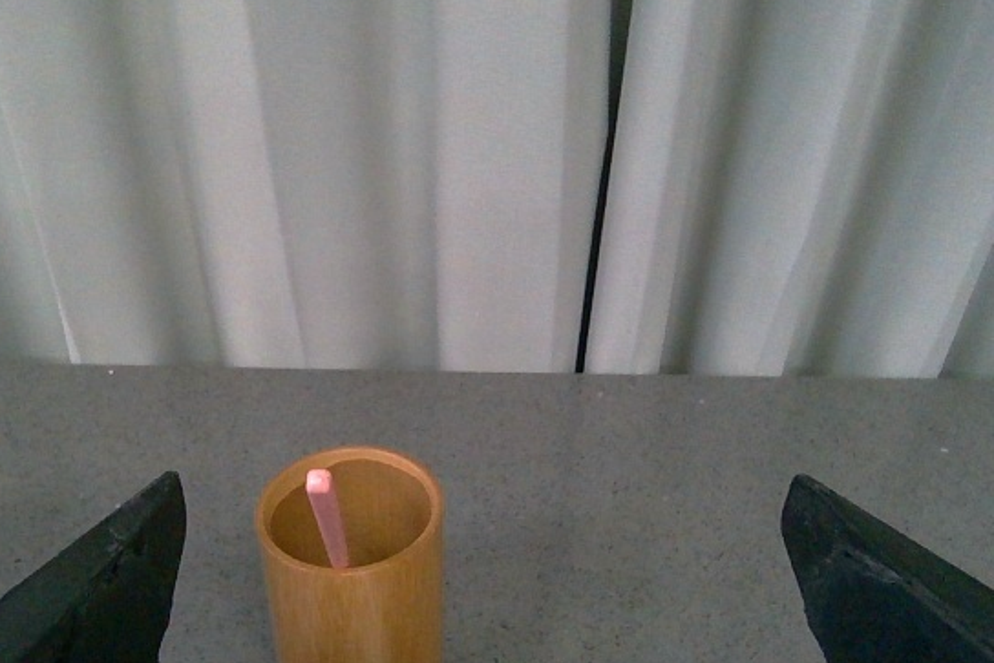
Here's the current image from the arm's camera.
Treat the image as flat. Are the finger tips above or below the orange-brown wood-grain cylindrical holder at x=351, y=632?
above
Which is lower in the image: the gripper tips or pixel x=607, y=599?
pixel x=607, y=599
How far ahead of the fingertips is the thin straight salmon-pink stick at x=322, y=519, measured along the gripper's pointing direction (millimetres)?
about 100 millimetres
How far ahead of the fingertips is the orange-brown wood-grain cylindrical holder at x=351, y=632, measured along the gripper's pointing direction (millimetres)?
about 120 millimetres
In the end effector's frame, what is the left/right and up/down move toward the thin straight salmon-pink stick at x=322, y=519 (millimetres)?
left: 37 millimetres / down: 103 millimetres
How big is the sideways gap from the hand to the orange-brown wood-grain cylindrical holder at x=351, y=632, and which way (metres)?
left: 0.033 metres
